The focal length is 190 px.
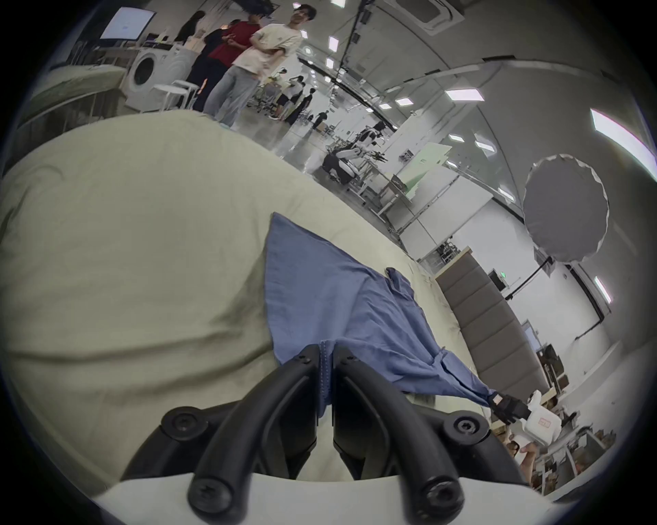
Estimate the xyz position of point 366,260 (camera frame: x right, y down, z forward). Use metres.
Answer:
(0.134, -0.009, 0.682)

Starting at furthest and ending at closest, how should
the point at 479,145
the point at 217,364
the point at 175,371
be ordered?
1. the point at 479,145
2. the point at 217,364
3. the point at 175,371

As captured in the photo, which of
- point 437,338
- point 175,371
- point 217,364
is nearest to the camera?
point 175,371

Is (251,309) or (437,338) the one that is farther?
(437,338)

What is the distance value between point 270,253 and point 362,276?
0.872 ft

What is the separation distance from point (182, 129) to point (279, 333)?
2.539ft

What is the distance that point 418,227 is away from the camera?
129.58 inches

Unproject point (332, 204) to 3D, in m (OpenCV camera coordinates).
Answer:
(0.018, -0.271, 0.867)

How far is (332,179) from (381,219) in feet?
4.24

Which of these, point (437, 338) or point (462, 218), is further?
point (462, 218)

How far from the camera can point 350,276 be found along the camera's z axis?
47.3 cm

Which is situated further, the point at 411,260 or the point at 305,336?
the point at 411,260

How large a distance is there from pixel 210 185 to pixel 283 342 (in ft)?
1.28

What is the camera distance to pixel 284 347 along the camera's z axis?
0.26 m

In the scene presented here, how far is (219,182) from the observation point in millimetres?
415

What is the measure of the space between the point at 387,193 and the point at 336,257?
4.66m

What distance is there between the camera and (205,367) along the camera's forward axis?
0.17 meters

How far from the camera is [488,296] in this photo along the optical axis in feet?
3.07

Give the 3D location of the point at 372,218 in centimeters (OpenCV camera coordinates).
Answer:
(82.7, -84.7, 350.8)

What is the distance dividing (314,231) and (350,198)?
3.13 metres

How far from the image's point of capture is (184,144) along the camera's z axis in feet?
1.36

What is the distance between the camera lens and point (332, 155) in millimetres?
3576

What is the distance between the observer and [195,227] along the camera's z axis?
28.8 centimetres
